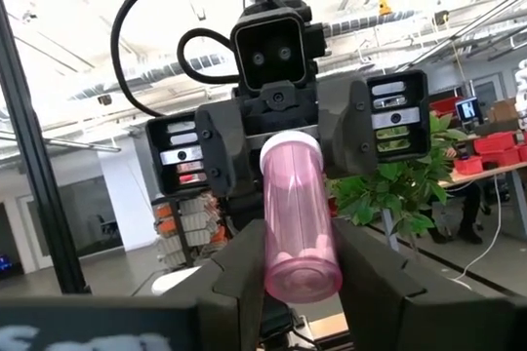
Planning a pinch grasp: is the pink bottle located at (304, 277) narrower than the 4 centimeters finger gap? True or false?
True
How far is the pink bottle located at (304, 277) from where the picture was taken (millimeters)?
Around 98 millimeters
